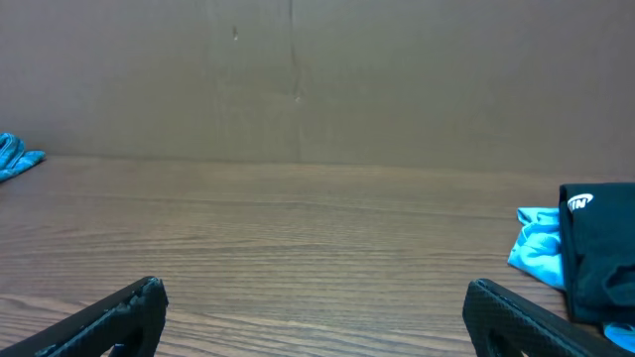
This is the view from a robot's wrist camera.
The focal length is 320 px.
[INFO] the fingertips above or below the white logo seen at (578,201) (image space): below
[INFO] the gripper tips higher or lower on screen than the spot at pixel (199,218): lower
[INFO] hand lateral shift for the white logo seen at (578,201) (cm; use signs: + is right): 29
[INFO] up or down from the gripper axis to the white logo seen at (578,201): down
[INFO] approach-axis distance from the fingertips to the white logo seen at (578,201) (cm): 24
